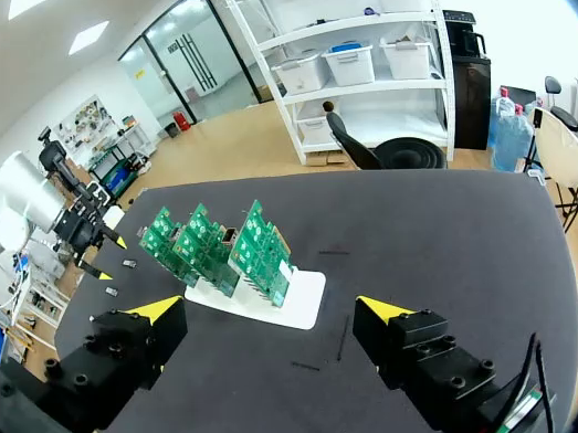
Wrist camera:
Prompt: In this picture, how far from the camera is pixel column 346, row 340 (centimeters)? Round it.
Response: approx. 23cm

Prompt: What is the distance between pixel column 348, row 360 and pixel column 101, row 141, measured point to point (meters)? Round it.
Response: approx. 4.54m

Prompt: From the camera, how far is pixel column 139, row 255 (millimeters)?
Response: approx. 495mm

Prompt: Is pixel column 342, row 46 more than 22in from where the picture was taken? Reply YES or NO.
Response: YES

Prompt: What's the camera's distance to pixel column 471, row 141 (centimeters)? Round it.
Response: approx. 123cm

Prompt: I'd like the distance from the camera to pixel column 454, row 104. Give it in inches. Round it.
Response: approx. 40in

